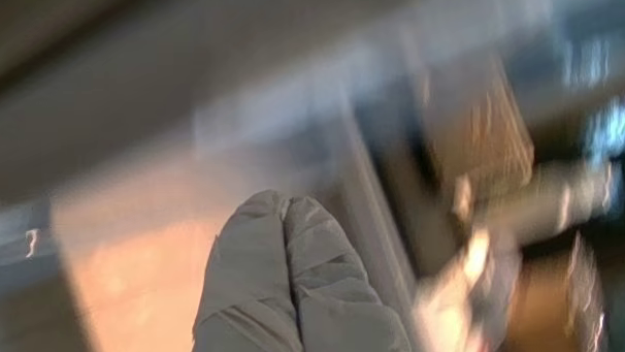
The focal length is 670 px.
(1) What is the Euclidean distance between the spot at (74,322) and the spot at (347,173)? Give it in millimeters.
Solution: 955 mm.
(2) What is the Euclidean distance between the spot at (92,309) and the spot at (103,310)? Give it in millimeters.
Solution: 49 mm.
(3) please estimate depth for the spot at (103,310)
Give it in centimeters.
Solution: 157.9 cm.
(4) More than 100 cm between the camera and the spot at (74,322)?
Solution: Yes.
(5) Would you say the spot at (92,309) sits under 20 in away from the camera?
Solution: No.
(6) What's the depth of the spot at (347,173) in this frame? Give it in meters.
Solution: 0.795 m.
